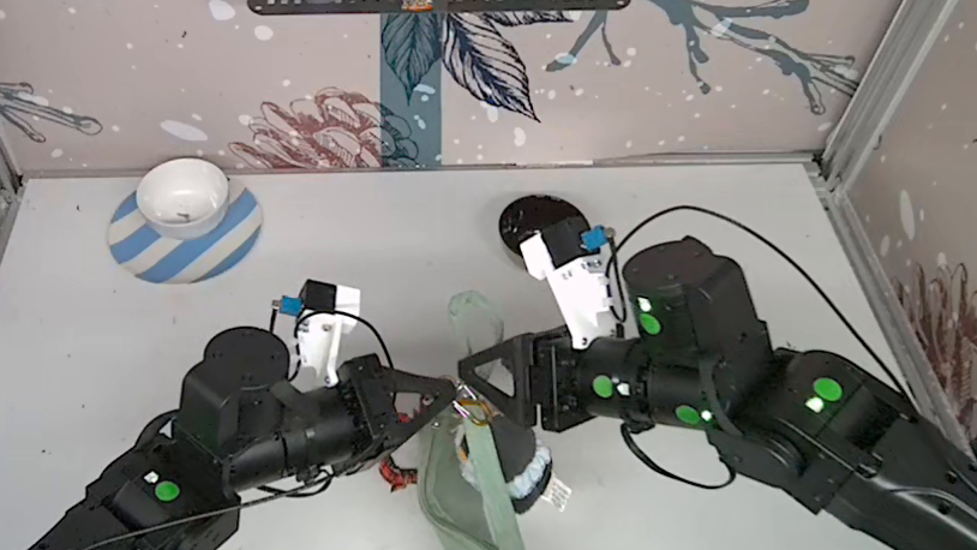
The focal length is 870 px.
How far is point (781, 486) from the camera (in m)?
0.50
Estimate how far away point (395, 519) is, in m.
0.87
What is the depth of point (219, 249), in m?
1.14
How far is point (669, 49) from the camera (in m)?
1.17
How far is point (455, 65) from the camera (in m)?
1.18
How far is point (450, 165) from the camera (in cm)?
127.2
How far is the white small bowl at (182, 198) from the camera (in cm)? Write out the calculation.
Endpoints: (136, 198), (229, 198)
Actual span ~ 12.0 cm
Apparent span = 229 - 136 = 93 px
Depth = focal length * actual span / apparent span = 870 * 12.0 / 93 = 112.3 cm
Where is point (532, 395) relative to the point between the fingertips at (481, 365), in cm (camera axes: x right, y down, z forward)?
2.5, 0.9, -8.9
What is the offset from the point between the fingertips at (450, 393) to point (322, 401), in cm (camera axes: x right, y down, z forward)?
-10.0, -0.5, -6.6
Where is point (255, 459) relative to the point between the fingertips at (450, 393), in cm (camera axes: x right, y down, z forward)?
-14.5, 2.9, -10.0
